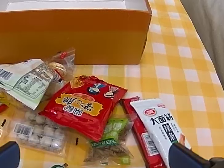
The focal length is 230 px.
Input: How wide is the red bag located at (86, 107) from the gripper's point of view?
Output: Approx. 8.4 cm
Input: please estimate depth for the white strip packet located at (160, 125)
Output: Approx. 31.7 cm
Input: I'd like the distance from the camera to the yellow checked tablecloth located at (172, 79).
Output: Approx. 39.6 cm
